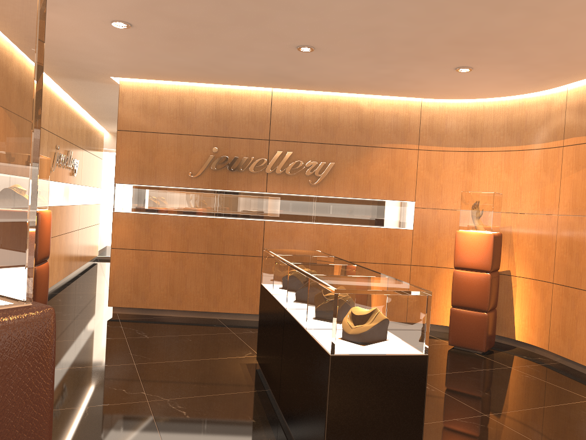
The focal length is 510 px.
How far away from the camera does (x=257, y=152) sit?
7211 mm

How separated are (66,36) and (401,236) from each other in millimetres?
4920

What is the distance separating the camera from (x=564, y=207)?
6.07 m

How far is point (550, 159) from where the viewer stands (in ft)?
20.8

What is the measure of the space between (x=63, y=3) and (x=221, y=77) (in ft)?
8.15

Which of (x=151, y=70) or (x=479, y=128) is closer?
(x=151, y=70)

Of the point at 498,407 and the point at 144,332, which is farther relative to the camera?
the point at 144,332

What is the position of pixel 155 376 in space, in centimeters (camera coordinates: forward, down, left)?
(478, 147, 129)

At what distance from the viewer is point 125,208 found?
718 cm

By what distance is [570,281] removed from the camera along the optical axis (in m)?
5.92

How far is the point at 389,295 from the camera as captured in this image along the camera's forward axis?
9.61 feet

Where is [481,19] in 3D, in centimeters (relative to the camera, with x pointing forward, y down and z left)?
(420, -166, -156)

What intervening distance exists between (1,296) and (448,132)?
7.15 m

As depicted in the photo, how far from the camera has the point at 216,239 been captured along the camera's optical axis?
723 centimetres

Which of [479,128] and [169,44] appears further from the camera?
[479,128]

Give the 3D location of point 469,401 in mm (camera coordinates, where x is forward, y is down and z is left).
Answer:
(4617, 1653, -1606)

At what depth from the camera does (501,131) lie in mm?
6915

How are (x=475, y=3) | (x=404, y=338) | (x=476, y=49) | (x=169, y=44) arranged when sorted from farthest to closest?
(x=169, y=44) → (x=476, y=49) → (x=475, y=3) → (x=404, y=338)

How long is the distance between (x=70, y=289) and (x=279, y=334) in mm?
5970

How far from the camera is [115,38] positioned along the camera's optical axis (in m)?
5.28

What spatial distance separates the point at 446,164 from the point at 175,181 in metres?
3.86

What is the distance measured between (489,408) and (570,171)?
312cm

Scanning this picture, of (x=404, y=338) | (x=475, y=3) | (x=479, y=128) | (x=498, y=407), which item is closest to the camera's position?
(x=404, y=338)
